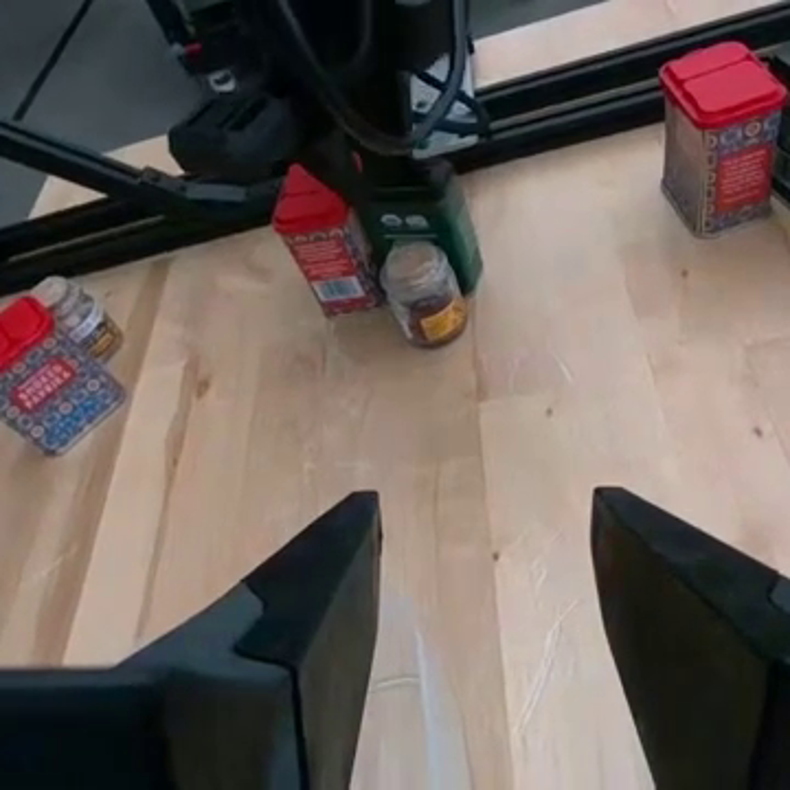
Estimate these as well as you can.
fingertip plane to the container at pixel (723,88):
31 centimeters
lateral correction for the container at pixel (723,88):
right
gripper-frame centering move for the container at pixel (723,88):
right by 15 centimeters, then up by 8 centimeters
